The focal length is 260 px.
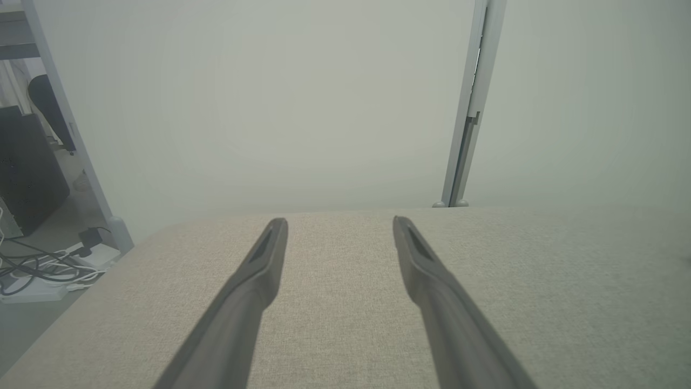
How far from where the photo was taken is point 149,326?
0.863ft

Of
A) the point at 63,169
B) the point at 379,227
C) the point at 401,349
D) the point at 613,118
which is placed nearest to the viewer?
the point at 401,349

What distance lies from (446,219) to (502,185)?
1.561ft

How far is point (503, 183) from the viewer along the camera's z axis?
79.7cm

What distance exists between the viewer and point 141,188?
2.268ft

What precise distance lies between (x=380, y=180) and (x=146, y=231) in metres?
0.70

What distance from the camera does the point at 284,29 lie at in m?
0.58

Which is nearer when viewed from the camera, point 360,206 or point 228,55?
point 228,55

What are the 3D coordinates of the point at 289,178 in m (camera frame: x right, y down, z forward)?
(-0.160, -0.074, 0.722)

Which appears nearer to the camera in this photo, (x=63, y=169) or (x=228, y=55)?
(x=228, y=55)

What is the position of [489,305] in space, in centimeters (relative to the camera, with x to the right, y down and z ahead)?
(15.1, 10.7, 27.6)

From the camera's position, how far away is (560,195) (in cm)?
82.7

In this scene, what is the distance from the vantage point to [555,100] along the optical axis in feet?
2.28

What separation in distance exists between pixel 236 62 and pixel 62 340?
22.77 inches

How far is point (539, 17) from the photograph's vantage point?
60.8 cm

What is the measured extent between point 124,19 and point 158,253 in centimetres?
52.3

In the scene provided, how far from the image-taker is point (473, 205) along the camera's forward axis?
2.710 feet

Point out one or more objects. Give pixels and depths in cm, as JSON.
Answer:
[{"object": "metal frame leg", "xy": [86, 155], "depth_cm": 63.5}]
